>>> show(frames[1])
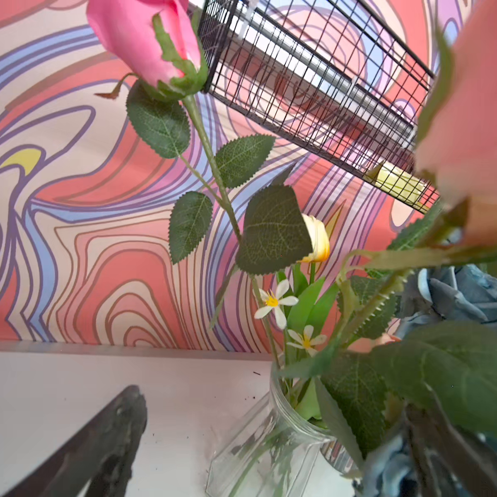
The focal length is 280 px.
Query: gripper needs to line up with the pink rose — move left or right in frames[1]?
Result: left
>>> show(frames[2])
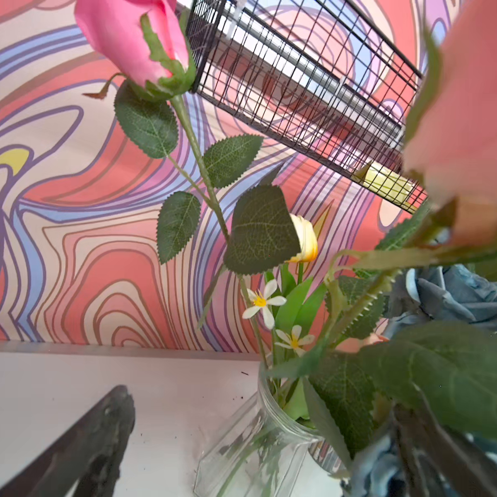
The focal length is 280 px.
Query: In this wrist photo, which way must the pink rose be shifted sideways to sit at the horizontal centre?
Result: right
